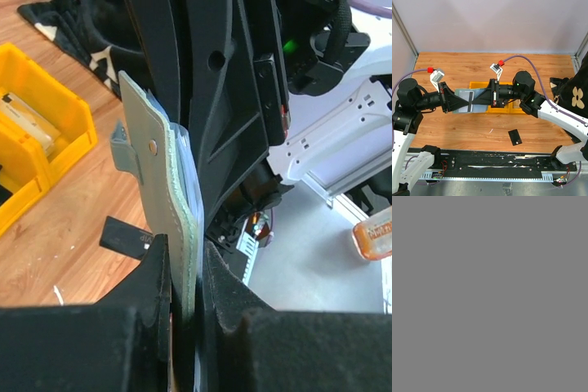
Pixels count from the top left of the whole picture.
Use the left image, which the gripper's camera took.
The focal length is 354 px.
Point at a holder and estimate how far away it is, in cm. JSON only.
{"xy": [161, 180], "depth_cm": 11.9}
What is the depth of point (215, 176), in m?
0.174
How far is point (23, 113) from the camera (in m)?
0.534
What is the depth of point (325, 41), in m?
0.281
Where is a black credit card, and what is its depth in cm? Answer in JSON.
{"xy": [128, 237], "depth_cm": 53.9}
